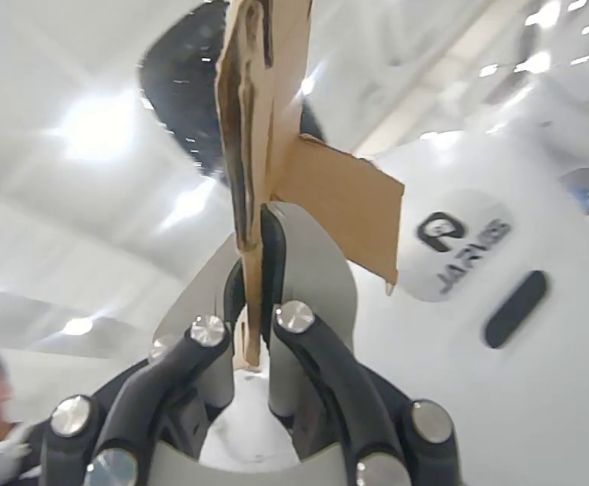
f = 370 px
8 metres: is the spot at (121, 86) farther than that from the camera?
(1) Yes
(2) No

(2)

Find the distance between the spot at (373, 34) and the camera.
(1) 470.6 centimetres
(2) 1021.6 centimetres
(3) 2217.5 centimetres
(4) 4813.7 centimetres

(1)

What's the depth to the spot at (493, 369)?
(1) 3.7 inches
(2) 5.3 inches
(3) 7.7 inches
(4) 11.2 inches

(4)

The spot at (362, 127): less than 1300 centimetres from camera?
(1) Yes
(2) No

(1)

